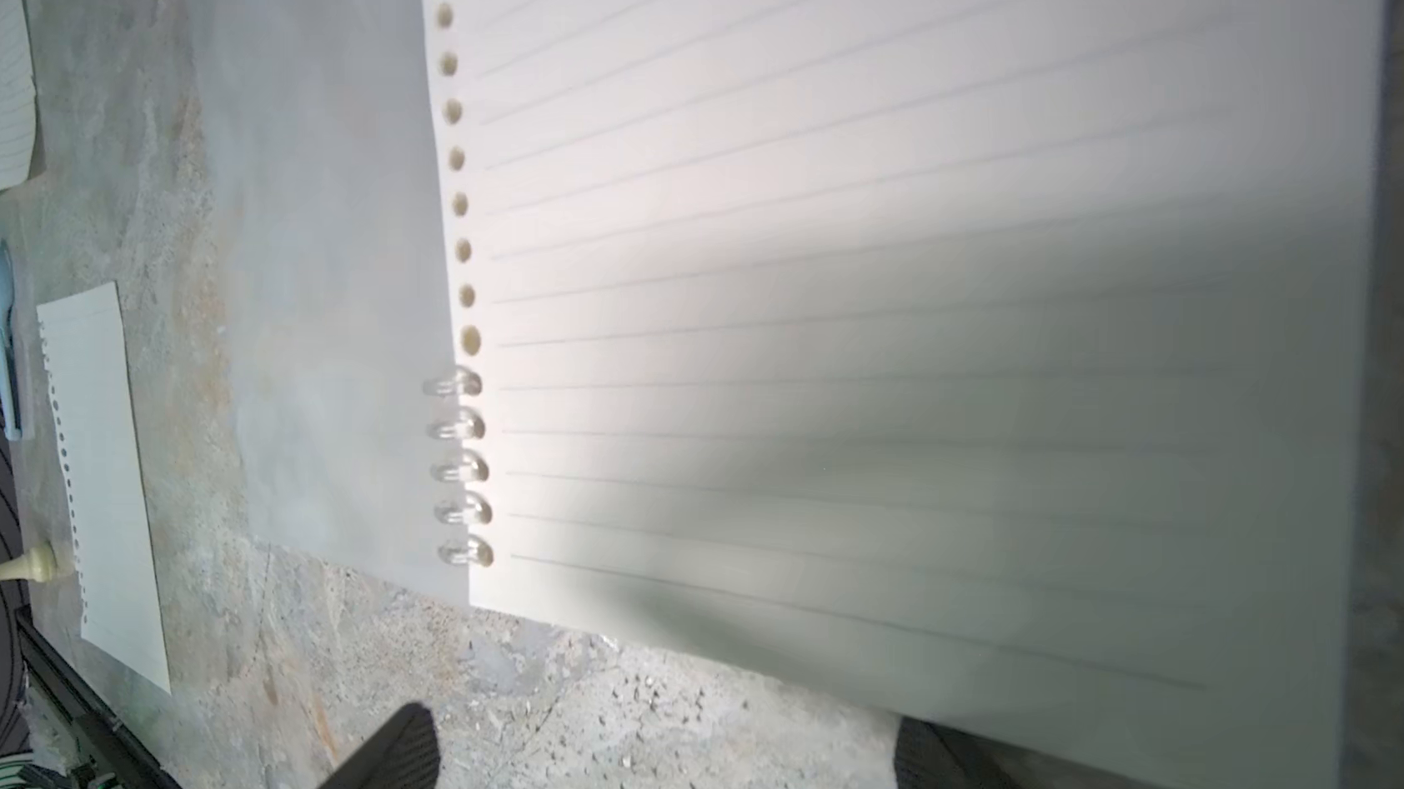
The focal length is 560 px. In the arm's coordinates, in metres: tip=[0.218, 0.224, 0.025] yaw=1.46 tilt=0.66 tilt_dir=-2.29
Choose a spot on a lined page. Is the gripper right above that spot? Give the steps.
Lined page: at (909, 222)
Spot straight below the gripper: (727, 668)
Error right in the picture ≈ 0.031 m
Error up in the picture ≈ 0.080 m
Picture right, in the arm's axes = (cos(yaw), sin(yaw)) = (cos(1.46), sin(1.46)) = (0.111, 0.994)
Picture up, in the arm's axes = (-sin(yaw), cos(yaw)) = (-0.994, 0.111)
Move = error right * picture right + error up * picture up = 0.031 * (0.111, 0.994) + 0.080 * (-0.994, 0.111) = (-0.076, 0.040) m
Goal = tip + move = (0.218, 0.224) + (-0.076, 0.040) = (0.142, 0.264) m
Distance to move = sqrt((-0.076)^2 + 0.040^2) = 0.086 m
Lined up (within 0.02 m)? 0.086 >= 0.02, so no
